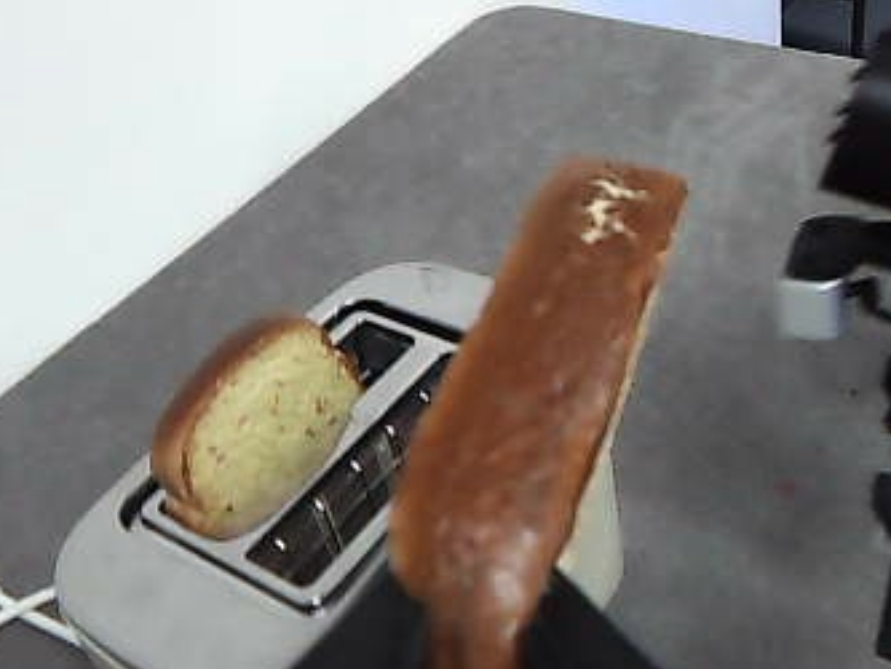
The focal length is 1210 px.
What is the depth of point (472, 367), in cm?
12.2
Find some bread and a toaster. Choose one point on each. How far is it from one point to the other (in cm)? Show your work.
Bread: at (258, 418), depth ≈ 52.5 cm
Toaster: at (188, 622), depth ≈ 47.2 cm
Offset in the image plane ≈ 7.7 cm
Depth offset = 52.5 - 47.2 = 5.3 cm
Distance = √(offset in the image plane² + depth offset²) = √(7.7² + 5.3²) = 9.3 cm
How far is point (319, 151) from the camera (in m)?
1.07
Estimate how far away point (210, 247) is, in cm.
98.7
